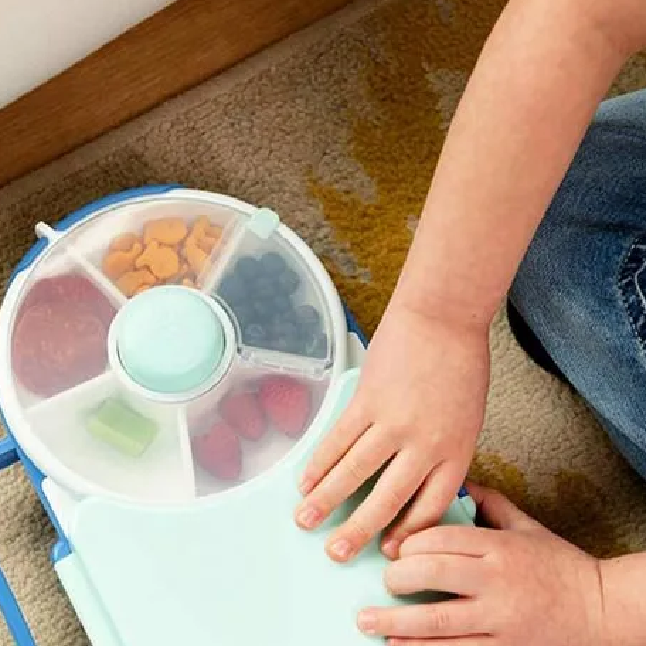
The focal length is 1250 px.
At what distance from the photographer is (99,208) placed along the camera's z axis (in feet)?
2.42

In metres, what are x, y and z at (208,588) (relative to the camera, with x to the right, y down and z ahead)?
(-0.06, 0.14, 0.64)

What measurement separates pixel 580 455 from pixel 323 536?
0.23 m

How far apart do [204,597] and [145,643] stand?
0.13ft

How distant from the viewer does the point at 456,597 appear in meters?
0.65

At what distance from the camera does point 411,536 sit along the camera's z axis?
641mm

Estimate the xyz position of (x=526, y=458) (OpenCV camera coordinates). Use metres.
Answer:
(0.13, 0.09, 0.81)

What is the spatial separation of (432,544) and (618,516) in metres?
0.22

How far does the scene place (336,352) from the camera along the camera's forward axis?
72cm

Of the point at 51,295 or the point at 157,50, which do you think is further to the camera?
the point at 157,50

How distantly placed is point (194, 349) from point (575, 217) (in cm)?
23

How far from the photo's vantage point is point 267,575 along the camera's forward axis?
648mm

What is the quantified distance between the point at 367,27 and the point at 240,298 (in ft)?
0.86

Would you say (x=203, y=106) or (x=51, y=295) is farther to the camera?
(x=203, y=106)

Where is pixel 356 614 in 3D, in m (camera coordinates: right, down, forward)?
(0.02, 0.15, 0.64)

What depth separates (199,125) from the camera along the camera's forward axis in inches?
33.3

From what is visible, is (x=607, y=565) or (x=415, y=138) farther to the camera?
(x=415, y=138)

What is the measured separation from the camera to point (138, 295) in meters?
0.70

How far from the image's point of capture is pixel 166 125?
0.84 meters

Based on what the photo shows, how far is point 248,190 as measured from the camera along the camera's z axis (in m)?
0.84

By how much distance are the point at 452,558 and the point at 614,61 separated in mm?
253
